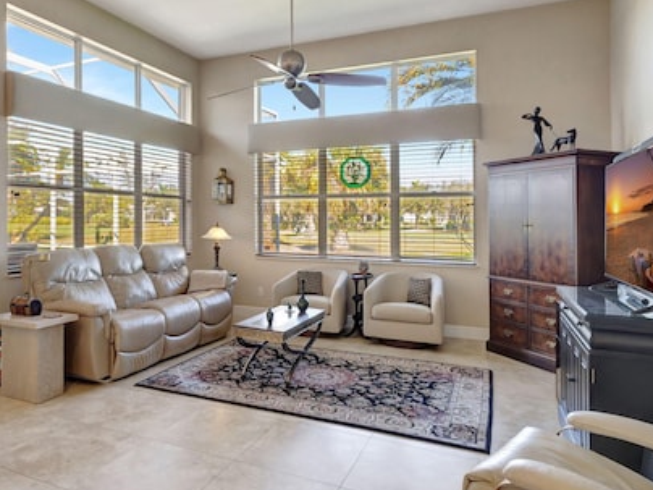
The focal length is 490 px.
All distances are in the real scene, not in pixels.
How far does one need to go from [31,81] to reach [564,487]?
4.82 meters

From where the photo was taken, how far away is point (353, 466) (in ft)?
9.21

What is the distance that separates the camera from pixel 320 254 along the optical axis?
651 cm

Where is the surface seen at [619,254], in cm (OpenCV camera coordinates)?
(175, 5, 321)

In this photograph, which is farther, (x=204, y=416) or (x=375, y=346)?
(x=375, y=346)

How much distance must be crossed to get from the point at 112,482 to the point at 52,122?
3.50 m

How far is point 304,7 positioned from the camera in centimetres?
518

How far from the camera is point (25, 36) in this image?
4341mm

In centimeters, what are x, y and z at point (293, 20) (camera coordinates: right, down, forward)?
(-40, -260, 549)

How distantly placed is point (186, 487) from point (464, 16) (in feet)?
18.1

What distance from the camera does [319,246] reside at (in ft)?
21.4

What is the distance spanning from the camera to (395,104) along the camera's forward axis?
20.0 feet

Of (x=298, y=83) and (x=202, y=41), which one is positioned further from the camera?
(x=202, y=41)

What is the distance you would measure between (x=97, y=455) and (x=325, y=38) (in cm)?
534

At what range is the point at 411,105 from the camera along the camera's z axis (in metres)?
6.05

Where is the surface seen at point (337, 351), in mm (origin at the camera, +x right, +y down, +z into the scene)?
(80, 1078, 5148)

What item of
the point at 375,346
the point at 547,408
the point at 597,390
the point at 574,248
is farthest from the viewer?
the point at 375,346

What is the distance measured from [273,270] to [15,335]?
11.5ft

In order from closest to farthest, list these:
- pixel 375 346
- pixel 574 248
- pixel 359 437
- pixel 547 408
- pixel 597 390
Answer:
pixel 597 390
pixel 359 437
pixel 547 408
pixel 574 248
pixel 375 346

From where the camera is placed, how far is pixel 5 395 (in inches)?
141

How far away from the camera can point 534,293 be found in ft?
16.1

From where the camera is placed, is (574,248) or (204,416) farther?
(574,248)

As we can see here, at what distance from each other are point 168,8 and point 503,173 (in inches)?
156
